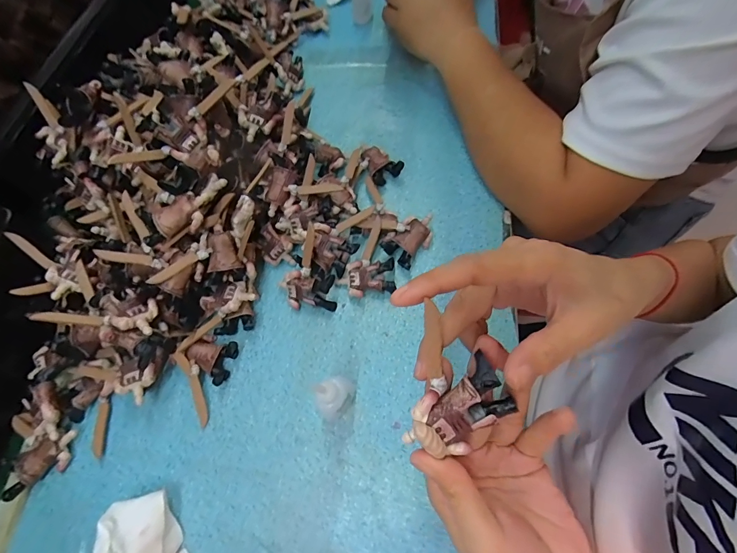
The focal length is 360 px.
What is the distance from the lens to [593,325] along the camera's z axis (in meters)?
0.178

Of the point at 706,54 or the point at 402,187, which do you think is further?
the point at 402,187

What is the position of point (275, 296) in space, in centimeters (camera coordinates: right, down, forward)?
(-9.3, 2.0, 36.4)

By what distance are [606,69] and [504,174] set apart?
11.2 cm

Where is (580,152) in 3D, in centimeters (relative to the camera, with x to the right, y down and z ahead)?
(18.3, -10.7, 31.4)

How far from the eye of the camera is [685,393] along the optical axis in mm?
254

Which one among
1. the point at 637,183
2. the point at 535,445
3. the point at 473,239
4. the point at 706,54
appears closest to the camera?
the point at 535,445

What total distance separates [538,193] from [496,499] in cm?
26.6

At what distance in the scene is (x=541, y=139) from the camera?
1.077 ft

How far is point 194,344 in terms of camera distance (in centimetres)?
33.3

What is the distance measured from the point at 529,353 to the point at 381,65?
0.440 m

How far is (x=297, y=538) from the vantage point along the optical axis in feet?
0.935

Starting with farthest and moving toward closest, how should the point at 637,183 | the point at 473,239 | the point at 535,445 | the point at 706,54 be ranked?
1. the point at 473,239
2. the point at 637,183
3. the point at 706,54
4. the point at 535,445

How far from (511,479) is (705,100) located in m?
0.297

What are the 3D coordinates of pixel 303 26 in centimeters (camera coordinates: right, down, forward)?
(-8.9, -34.2, 49.7)

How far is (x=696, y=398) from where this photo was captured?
24.8cm

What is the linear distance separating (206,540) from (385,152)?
0.406 metres

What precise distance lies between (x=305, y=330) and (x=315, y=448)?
10.4cm

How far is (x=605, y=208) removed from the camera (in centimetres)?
33.1

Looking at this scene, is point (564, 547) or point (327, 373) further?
point (327, 373)

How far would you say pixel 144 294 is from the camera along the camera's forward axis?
0.315 metres

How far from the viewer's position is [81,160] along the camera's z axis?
0.332 m

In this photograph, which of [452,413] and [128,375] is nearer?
[452,413]
